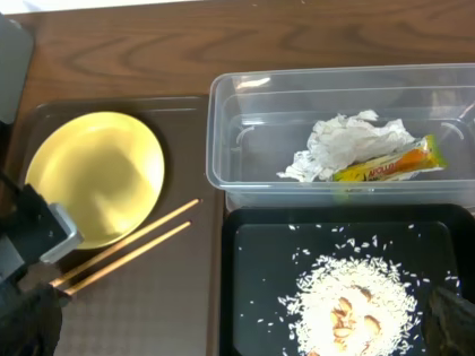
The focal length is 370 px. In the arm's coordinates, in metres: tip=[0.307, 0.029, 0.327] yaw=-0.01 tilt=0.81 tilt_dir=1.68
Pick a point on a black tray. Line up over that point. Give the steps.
Black tray: pixel (437, 246)
Going straight down, the gripper lands at: (274, 325)
Gap right in the image ≈ 0.184 m
Gap up in the image ≈ 0.082 m
Image right, in the arm's axes = (cos(yaw), sin(yaw)) = (cos(-0.01), sin(-0.01)) = (1.000, -0.010)
Image up, in the arm's axes = (-sin(yaw), cos(yaw)) = (0.010, 1.000)
Move = gap right × image right + gap up × image up = 0.184 × (1.000, -0.010) + 0.082 × (0.010, 1.000) = (0.185, 0.080) m
New position = tip + move = (0.307, 0.029) + (0.185, 0.080) = (0.492, 0.109) m
Distance to move = √(0.185² + 0.080²) = 0.202 m
Lined up already (within 0.02 m)? 0.202 ≥ 0.02, so no
